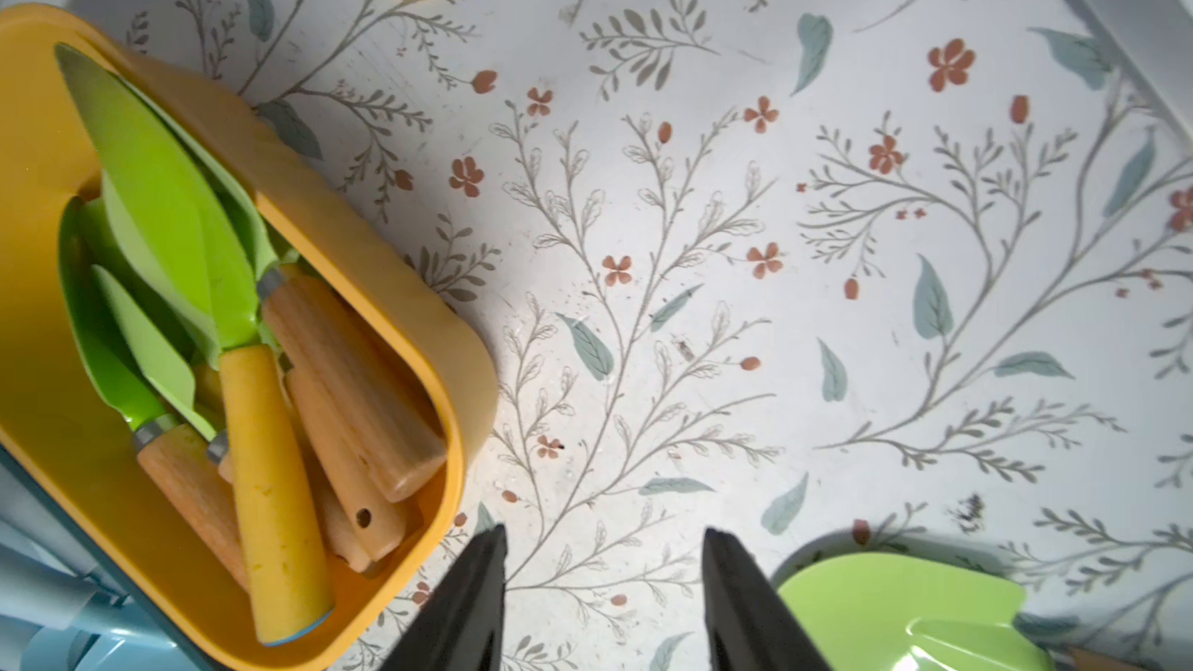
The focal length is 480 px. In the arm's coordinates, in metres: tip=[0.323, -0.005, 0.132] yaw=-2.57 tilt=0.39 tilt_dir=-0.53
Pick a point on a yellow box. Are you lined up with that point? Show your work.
Yellow box: at (104, 485)
Going straight down, the gripper lands at: (661, 373)
Error right in the picture ~ -0.234 m
Error up in the picture ~ -0.046 m
Picture right, in the arm's axes = (cos(yaw), sin(yaw)) = (cos(-2.57), sin(-2.57)) = (-0.841, -0.541)
Picture up, in the arm's axes = (-sin(yaw), cos(yaw)) = (0.541, -0.841)
Move = error right * picture right + error up * picture up = -0.234 * (-0.841, -0.541) + (-0.046) * (0.541, -0.841) = (0.172, 0.165) m
Target = tip + move = (0.323, -0.005) + (0.172, 0.165) = (0.495, 0.160) m
Length of the move = sqrt(0.172**2 + 0.165**2) = 0.238 m
Lined up (within 0.02 m)? 0.238 >= 0.02, so no
